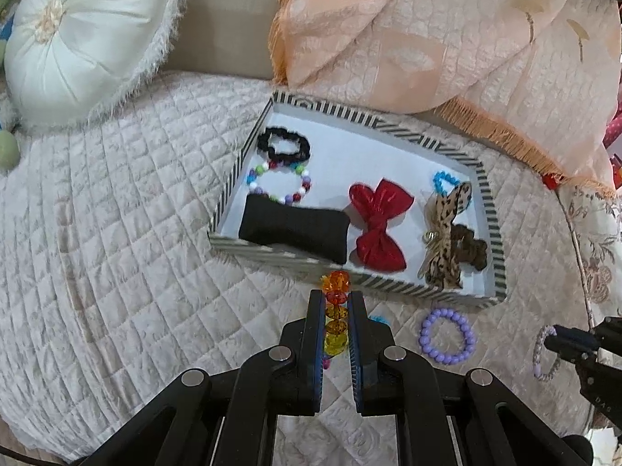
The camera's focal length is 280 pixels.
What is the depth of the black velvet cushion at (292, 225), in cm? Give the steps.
Actual size ≈ 10.2 cm
Endpoints: (243, 214), (346, 238)
Apparent size = √((346 − 243)² + (238 − 214)²) = 106 px
Distance = focal length × actual size / apparent size = 280 × 10.2 / 106 = 26.9 cm
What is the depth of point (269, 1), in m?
0.323
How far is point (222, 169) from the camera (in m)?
0.312
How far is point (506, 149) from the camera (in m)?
0.485
